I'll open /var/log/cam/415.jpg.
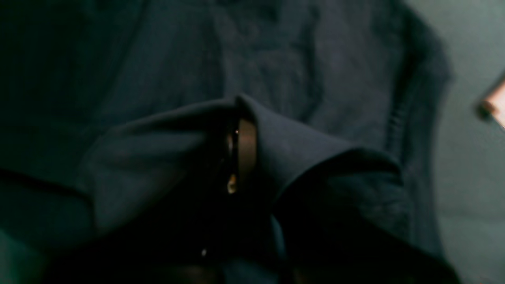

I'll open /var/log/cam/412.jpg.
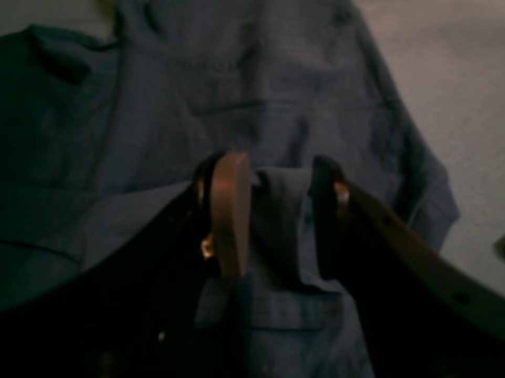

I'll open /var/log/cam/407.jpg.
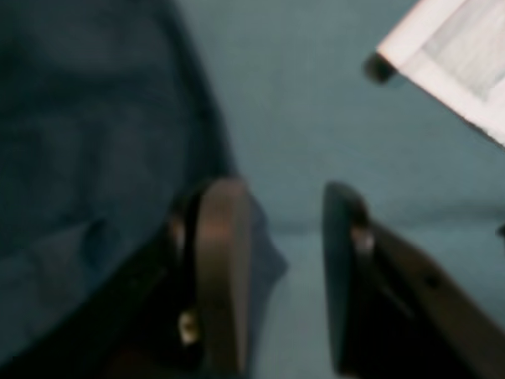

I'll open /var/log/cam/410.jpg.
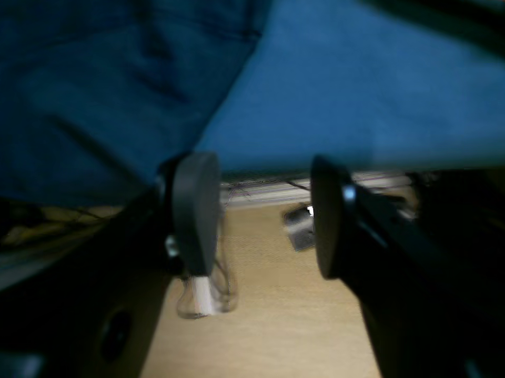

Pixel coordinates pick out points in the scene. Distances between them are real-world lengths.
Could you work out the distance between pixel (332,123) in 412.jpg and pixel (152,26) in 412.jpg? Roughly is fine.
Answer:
171 millimetres
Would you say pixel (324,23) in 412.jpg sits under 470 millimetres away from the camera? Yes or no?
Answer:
Yes
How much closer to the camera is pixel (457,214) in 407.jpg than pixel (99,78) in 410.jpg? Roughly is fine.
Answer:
34 millimetres
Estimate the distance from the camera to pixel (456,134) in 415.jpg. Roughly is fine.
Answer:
145 millimetres
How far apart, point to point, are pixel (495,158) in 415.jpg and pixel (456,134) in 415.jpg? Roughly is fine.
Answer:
29 millimetres
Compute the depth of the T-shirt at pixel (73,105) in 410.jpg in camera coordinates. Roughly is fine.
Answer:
222 millimetres
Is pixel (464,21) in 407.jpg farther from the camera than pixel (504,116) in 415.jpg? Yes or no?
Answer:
Yes
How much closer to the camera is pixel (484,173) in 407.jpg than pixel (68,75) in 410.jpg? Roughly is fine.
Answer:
35 millimetres
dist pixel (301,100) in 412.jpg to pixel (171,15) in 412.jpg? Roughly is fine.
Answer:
136 millimetres
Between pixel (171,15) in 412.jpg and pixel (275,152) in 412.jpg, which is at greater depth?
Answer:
Pixel (171,15) in 412.jpg
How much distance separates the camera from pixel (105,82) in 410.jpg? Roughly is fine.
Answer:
223 millimetres
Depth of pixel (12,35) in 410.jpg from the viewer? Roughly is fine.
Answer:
229 millimetres
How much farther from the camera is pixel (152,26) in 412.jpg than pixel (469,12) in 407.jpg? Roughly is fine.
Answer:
44 millimetres
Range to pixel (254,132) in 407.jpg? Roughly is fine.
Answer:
207 millimetres
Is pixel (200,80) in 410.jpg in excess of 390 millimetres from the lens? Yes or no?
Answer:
No
